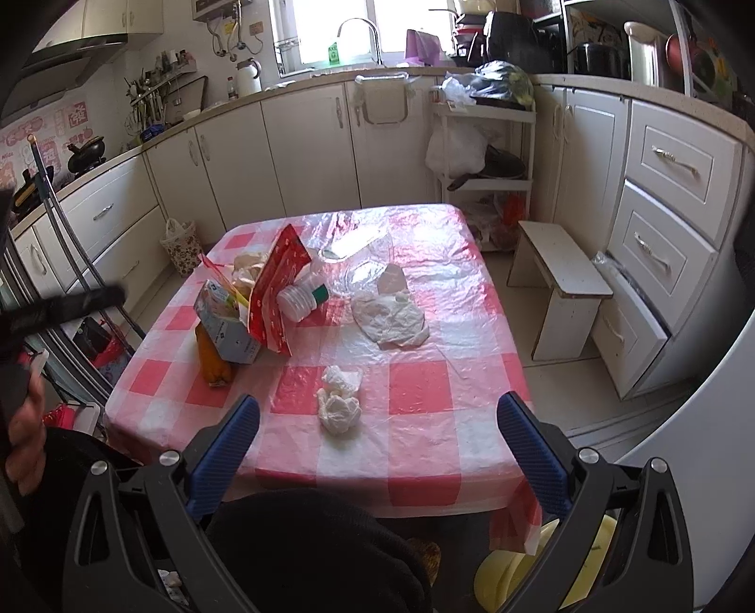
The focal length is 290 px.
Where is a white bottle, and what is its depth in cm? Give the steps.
Location: (300, 302)
Opposite edges: (282, 312), (325, 280)
Size in the image = √((325 − 282)² + (312 − 280)²) = 54 px
True size ≈ 6.0 cm
Distance from the camera = focal length × true size ÷ size in the image = 290 × 6.0 ÷ 54 = 32.2 cm
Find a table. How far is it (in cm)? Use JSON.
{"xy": [425, 453], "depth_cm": 20.1}
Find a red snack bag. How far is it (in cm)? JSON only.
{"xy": [272, 291], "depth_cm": 30.3}
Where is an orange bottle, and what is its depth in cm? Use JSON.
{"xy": [213, 361], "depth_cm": 26.7}
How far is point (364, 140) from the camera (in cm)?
104.1
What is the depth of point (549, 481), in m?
0.064
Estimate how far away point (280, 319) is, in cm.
31.0
